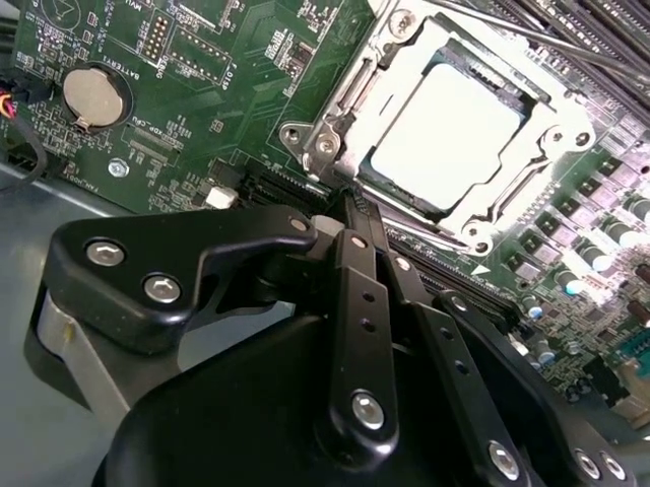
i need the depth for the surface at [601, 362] About 20.7 cm
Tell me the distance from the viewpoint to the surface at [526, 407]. About 9.3 cm
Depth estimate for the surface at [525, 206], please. About 16.6 cm
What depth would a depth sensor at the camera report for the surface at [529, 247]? About 17.3 cm
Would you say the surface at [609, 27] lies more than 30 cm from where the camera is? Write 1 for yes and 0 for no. 0
